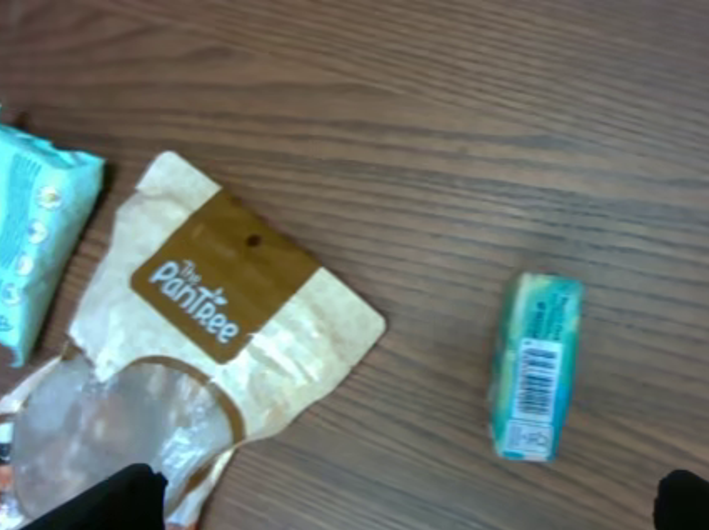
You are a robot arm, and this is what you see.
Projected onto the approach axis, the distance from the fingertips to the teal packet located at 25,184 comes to 8.0 inches.
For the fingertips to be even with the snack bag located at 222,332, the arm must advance 5.9 inches.
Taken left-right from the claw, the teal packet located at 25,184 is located 8.2 inches left.
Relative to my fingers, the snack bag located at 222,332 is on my left.
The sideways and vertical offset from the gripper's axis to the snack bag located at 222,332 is 3.8 inches left and 1.9 inches down.
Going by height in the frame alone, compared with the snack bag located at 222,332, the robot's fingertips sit lower.
